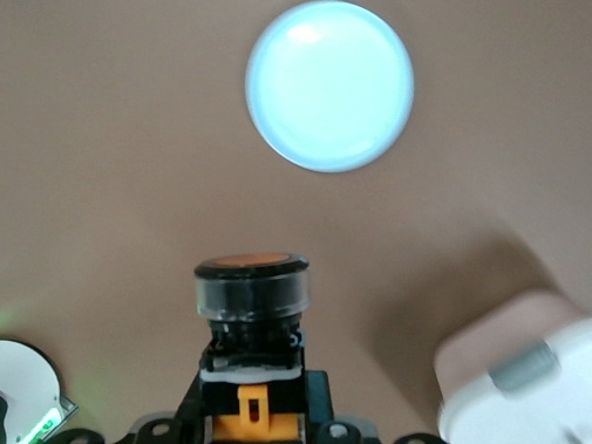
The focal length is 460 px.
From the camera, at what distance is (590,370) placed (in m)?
0.457

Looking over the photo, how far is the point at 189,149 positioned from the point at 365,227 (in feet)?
0.801

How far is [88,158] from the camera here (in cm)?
57.9

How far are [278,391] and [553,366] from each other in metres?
0.437

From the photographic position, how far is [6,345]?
65.8cm

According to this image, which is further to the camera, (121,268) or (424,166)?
(121,268)

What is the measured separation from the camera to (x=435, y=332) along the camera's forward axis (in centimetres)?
62.4

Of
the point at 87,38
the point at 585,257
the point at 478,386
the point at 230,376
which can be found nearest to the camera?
the point at 230,376

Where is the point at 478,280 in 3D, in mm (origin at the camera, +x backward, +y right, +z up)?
(-601, 242, -78)

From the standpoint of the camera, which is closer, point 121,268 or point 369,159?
point 369,159

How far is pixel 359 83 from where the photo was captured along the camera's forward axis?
53.8 cm

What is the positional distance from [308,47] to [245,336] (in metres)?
0.466

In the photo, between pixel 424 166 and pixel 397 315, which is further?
pixel 397 315

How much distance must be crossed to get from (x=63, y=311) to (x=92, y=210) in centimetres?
16.2

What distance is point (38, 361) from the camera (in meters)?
0.662

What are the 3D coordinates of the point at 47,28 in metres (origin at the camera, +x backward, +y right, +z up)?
(-0.539, -0.295, 0.229)

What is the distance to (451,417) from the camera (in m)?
0.484

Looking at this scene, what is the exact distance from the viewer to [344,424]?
4.63 inches

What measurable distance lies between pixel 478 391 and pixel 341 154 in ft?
1.009

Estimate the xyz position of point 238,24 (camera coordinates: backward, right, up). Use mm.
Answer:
(-530, -66, 228)

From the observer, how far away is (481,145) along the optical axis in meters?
0.554

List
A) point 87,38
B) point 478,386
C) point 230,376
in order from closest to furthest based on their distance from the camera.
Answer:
point 230,376
point 478,386
point 87,38

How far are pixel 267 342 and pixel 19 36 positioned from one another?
1.920ft
